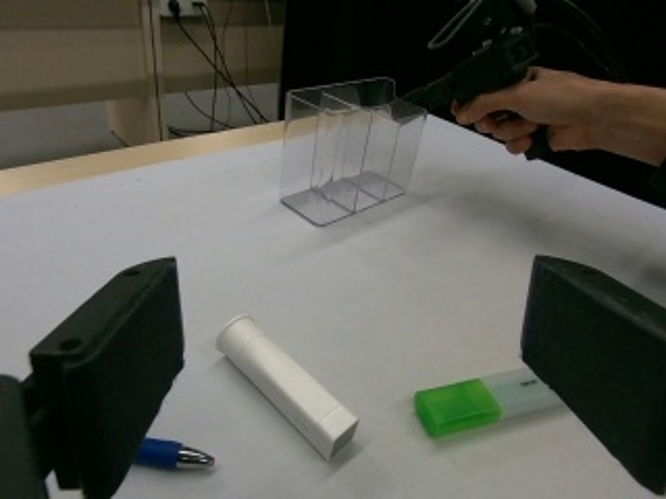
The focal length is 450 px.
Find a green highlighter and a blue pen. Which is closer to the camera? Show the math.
Green highlighter: at (475, 402), depth ≈ 23.9 cm
Blue pen: at (167, 454), depth ≈ 20.4 cm
Compare the depths: 20.4 < 23.9
Closer: blue pen
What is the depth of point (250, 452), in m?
0.22
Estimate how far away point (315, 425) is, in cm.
21.4
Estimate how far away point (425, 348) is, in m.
0.29
